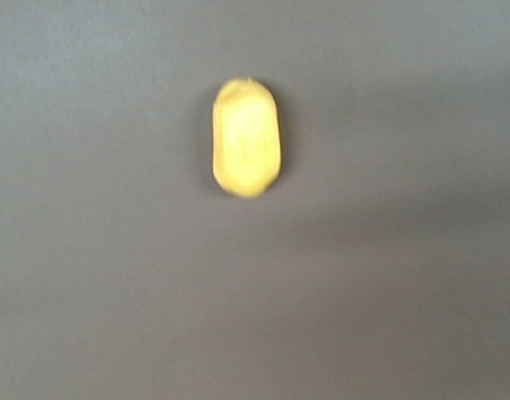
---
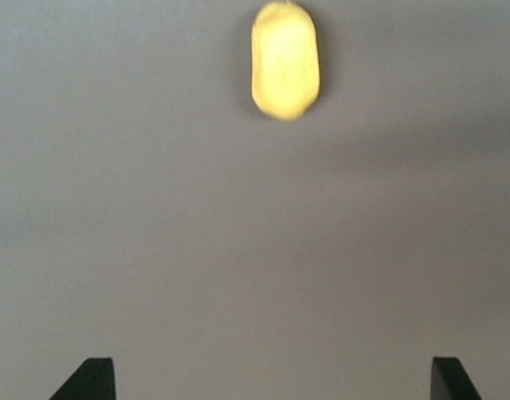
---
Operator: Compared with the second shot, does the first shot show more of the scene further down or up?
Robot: Up
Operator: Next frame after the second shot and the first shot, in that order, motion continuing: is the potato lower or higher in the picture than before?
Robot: Lower
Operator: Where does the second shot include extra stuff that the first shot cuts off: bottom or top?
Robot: Bottom
